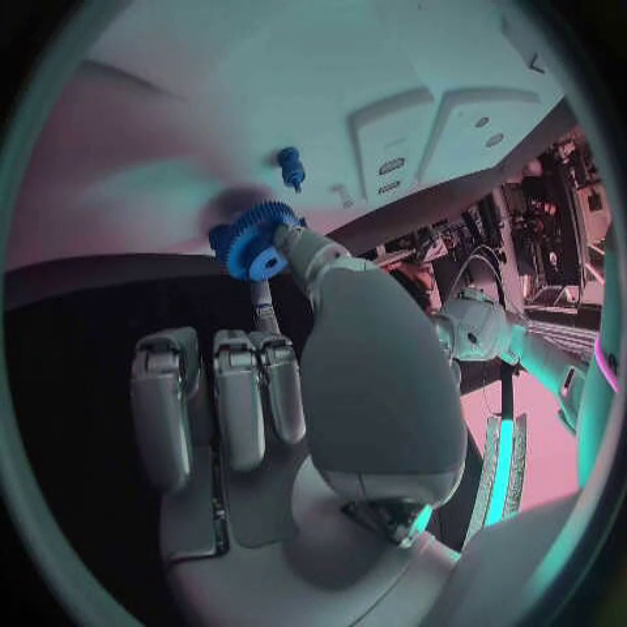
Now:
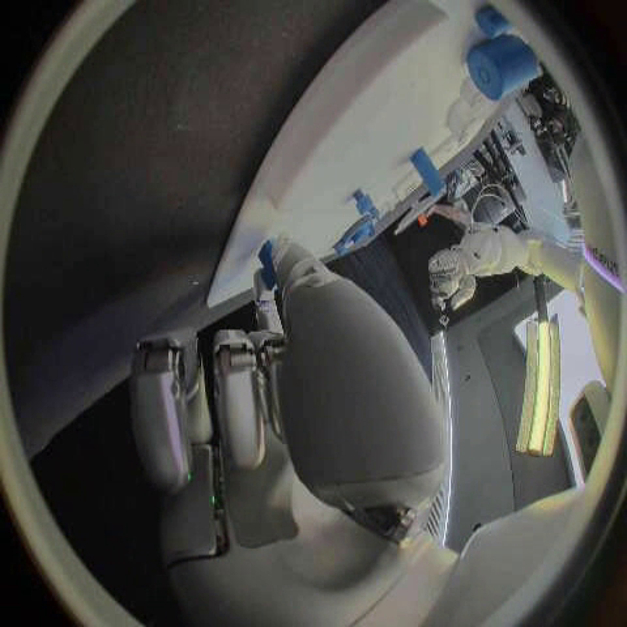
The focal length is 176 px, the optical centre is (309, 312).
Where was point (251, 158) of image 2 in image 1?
out of view
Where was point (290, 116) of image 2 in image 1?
out of view
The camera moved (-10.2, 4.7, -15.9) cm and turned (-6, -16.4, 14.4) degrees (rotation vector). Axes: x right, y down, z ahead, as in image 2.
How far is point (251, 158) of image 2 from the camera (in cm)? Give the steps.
Match in image 1: out of view, so can't triangulate
Depth ≈ 7.1 cm
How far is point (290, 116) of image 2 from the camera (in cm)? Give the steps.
Match in image 1: out of view, so can't triangulate
Depth ≈ 6.0 cm
